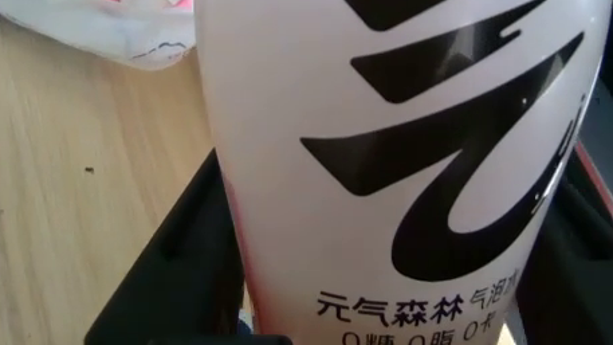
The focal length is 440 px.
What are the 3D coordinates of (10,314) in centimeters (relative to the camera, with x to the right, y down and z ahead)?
(-11.4, 5.5, 18.0)

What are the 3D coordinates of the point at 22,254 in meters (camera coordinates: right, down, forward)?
(-0.120, 0.034, 0.195)

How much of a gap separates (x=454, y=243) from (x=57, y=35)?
0.254m

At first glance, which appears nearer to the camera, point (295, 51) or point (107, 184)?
point (295, 51)

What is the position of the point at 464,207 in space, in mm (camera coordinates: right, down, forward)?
(24, 5, 65)

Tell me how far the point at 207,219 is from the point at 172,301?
0.065ft

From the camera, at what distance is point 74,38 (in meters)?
0.249

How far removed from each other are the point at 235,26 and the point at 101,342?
0.162ft

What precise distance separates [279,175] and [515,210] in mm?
38

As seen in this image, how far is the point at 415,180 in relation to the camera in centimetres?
6.3

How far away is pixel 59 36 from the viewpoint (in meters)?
0.246

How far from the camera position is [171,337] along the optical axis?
0.213 ft

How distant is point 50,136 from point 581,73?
0.249 meters

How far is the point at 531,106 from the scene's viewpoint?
0.195 ft

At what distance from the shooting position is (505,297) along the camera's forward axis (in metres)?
0.081

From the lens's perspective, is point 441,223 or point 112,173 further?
point 112,173

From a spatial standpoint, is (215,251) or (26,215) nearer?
(215,251)

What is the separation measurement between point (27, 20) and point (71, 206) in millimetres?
100

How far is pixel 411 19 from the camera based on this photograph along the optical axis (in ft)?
0.173

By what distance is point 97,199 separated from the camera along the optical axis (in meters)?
0.247

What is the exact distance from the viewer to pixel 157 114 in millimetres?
339

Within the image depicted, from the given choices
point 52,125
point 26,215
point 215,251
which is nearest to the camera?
point 215,251

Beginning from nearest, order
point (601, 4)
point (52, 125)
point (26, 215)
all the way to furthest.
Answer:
point (601, 4) → point (26, 215) → point (52, 125)
